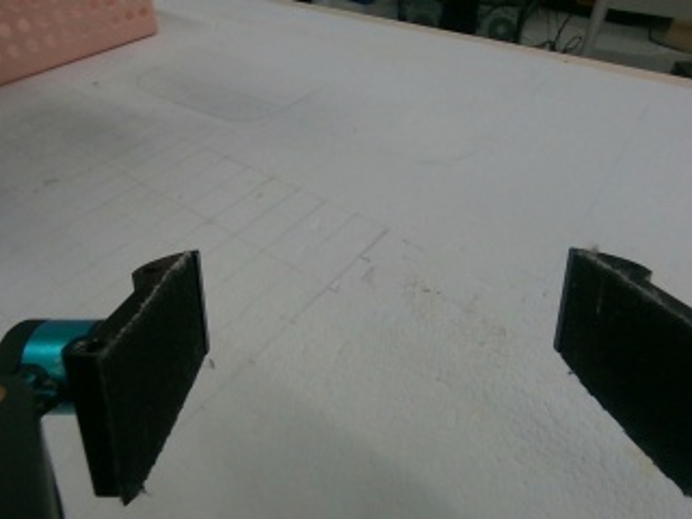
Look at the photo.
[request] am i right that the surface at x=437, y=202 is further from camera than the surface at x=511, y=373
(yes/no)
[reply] yes
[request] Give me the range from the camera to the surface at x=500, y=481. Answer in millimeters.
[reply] 145
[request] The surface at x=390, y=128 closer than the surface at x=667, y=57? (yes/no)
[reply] yes
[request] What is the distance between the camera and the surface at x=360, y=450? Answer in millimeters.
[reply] 152
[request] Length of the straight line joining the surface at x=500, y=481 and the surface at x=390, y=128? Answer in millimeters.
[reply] 225
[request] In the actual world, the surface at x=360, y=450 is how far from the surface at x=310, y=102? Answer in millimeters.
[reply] 256
